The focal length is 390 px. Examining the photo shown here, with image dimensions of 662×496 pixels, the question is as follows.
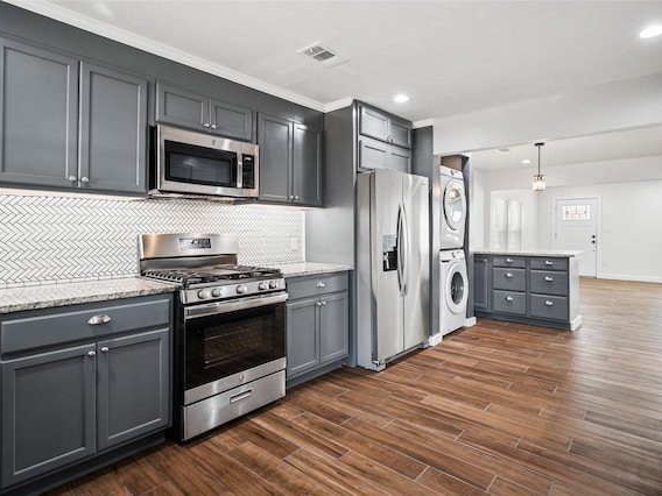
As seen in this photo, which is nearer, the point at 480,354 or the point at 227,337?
the point at 227,337

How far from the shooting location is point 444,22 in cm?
223

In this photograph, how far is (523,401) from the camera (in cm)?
279

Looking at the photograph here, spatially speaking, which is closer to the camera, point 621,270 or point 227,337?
point 227,337

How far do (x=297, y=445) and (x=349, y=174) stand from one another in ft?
7.31

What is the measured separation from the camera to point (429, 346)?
162 inches

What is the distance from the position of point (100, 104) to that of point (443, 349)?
11.8ft

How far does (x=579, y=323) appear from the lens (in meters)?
4.96

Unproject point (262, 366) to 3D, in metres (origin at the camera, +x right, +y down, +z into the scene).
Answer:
(-0.47, 0.82, 2.69)

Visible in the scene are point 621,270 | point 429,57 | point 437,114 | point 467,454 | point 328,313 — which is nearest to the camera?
point 467,454

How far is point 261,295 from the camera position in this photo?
2661 mm

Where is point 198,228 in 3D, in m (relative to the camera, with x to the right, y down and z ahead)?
(-1.03, -0.15, 3.03)

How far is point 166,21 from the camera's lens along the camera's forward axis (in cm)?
224

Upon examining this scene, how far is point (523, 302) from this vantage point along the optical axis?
5002 millimetres

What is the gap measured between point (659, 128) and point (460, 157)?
2603mm

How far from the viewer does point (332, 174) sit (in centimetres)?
363

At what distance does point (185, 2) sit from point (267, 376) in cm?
233

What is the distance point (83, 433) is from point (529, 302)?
16.0 feet

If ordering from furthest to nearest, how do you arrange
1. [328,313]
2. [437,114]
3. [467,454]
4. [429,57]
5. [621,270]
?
[621,270] → [437,114] → [328,313] → [429,57] → [467,454]

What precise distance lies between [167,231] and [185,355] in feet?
3.32

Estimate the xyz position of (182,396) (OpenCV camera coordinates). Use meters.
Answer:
(-0.86, 0.87, 2.27)

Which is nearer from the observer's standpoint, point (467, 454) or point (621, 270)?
point (467, 454)

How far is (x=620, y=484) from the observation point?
185cm
